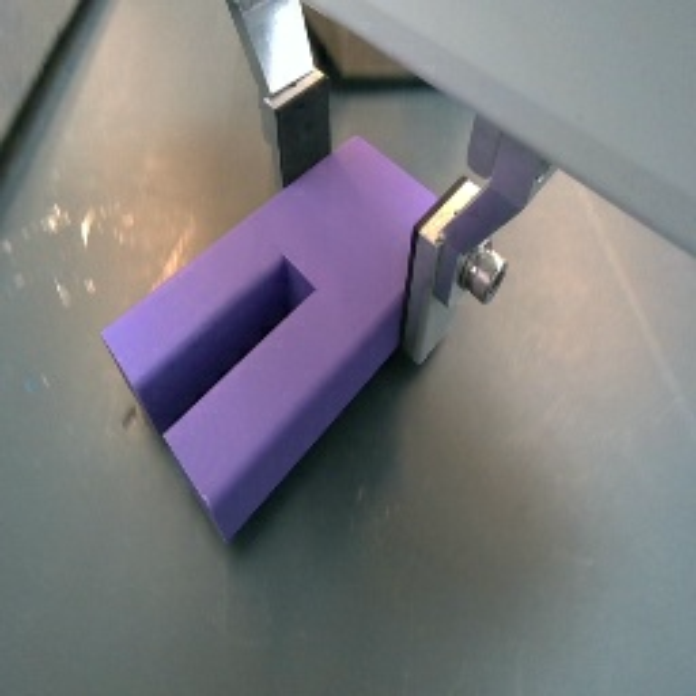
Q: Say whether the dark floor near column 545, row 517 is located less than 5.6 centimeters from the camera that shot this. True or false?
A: false
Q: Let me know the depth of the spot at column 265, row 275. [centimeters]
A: Estimated at 13.8 centimeters.
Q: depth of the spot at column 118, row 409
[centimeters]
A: I'd estimate 13.1 centimeters.
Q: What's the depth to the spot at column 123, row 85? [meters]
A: Depth: 0.216 meters.
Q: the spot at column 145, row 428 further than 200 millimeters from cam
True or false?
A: false
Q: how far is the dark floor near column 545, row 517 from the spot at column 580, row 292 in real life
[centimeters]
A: Estimated: 7.1 centimeters.
